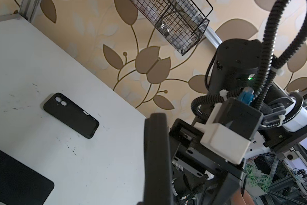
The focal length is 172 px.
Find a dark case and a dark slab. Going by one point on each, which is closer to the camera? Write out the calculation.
Dark case: pixel (70, 115), depth ≈ 49.8 cm
Dark slab: pixel (1, 180), depth ≈ 30.9 cm
Compare the depths: 30.9 < 49.8
Closer: dark slab
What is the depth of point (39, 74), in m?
0.51
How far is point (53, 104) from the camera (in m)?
0.48
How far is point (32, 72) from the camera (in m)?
0.50
